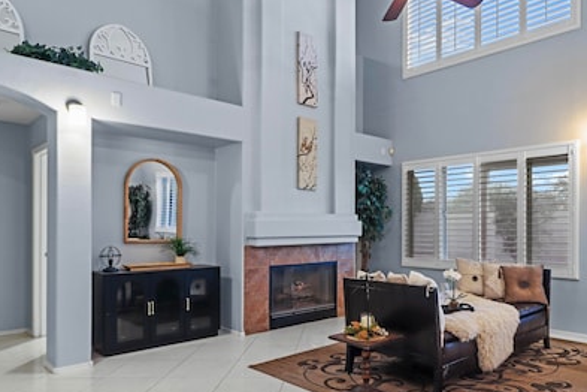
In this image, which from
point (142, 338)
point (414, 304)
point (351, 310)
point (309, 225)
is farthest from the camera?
point (309, 225)

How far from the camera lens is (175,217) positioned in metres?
5.79

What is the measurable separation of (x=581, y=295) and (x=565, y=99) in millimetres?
2392

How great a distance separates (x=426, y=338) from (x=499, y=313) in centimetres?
103

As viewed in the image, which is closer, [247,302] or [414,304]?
[414,304]

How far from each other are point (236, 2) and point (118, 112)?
2.17 m

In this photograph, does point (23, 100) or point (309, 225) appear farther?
point (309, 225)

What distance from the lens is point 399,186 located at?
23.7ft

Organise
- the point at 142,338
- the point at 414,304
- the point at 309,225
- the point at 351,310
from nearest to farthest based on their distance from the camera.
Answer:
1. the point at 414,304
2. the point at 351,310
3. the point at 142,338
4. the point at 309,225

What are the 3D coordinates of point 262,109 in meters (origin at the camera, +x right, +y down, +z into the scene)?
(-0.35, -1.03, 5.77)

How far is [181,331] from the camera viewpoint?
5.22 m

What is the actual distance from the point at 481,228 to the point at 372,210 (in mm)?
1785

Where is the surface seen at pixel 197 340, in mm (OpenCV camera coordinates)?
(-1100, 1702, 5336)

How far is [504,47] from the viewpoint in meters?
5.96

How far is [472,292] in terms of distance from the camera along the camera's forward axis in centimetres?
497

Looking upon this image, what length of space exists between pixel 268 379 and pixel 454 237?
368 cm

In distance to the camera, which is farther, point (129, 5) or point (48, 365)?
point (129, 5)

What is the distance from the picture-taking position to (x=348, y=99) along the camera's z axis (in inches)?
261

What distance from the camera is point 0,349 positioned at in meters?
5.20

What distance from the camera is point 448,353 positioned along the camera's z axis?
3.35 metres

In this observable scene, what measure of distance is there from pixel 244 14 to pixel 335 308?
406 cm

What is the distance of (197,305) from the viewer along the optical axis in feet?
17.6

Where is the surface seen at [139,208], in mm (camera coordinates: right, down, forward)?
(-1764, 176, 5577)
